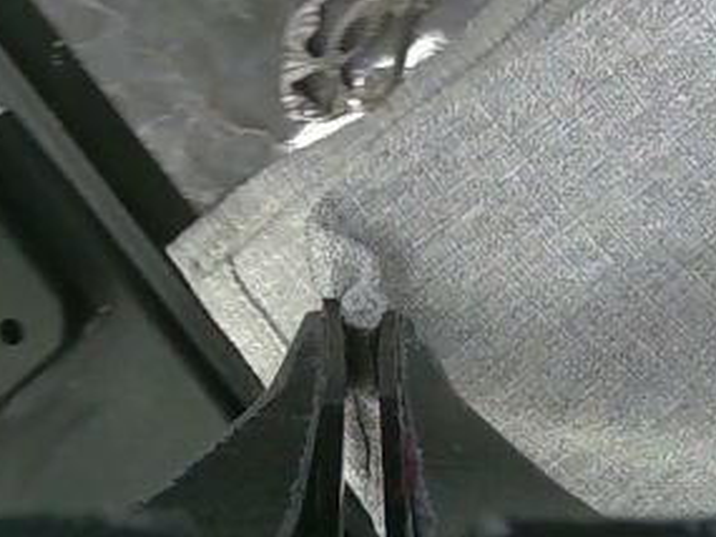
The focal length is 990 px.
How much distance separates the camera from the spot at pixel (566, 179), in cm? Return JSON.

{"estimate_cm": 18.6}

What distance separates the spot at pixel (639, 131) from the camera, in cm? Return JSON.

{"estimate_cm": 18.0}

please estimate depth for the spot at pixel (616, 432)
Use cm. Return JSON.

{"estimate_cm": 19.4}

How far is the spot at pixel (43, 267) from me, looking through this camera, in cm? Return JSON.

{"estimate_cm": 22.2}

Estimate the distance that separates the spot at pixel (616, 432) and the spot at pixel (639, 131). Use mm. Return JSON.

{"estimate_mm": 59}

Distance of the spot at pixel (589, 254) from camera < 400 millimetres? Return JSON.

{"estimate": true}

